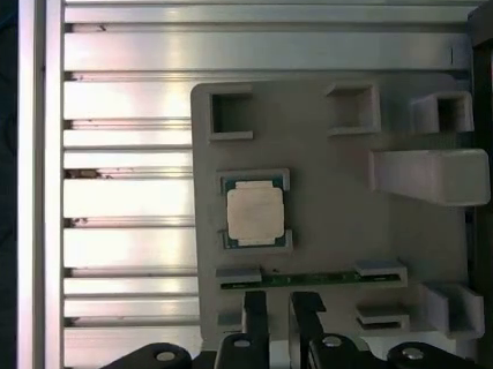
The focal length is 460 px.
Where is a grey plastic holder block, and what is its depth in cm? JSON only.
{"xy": [439, 177], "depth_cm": 23.1}
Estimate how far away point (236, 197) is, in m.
0.349
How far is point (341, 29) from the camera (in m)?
0.378
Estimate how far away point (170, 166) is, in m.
0.369
